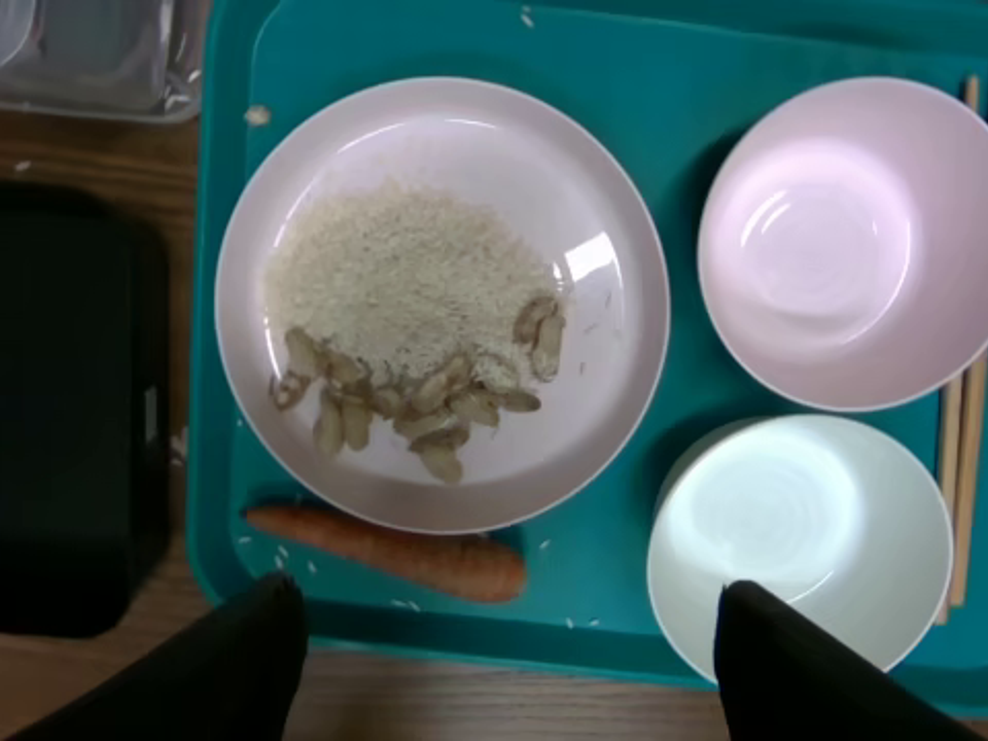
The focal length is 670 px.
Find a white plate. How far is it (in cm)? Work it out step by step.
Location: (462, 136)
Edges: (281, 144), (603, 466)
Apparent size = √((603 - 281)² + (466 - 144)²) = 455 px
Physical size ≈ 18.7 cm
Depth = focal length · physical size / apparent size = 670 · 18.7 / 455 = 27.5 cm
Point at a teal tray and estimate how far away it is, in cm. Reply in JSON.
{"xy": [667, 71], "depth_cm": 27.7}
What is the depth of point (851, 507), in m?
0.302
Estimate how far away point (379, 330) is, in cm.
27.8
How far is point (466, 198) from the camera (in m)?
0.283
